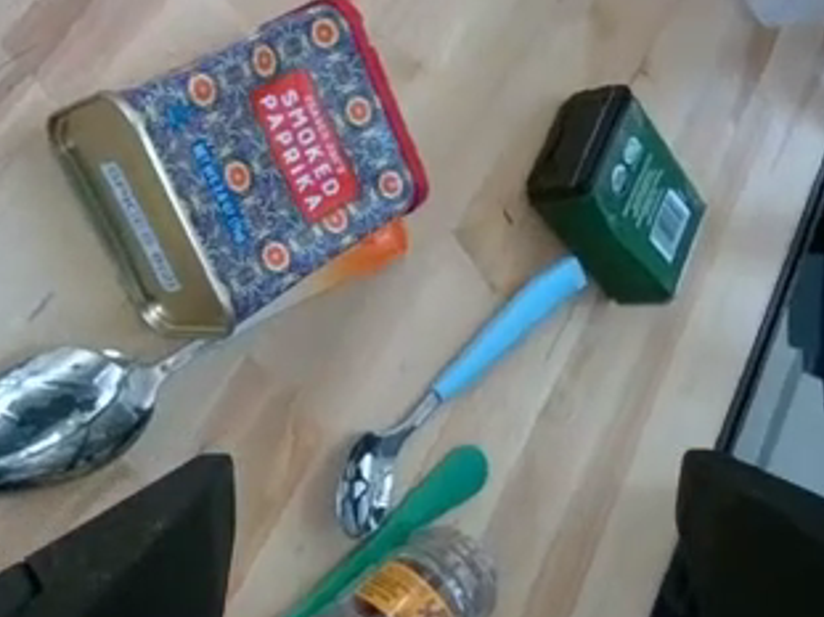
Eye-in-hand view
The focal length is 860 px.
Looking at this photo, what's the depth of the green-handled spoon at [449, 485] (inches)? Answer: roughly 12.9 inches
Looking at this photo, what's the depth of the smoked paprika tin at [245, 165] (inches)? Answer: roughly 8.5 inches
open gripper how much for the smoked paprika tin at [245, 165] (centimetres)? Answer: roughly 6.0 centimetres
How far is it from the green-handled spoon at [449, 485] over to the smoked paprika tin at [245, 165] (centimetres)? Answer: roughly 16.2 centimetres
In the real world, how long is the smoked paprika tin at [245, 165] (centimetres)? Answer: roughly 8.7 centimetres
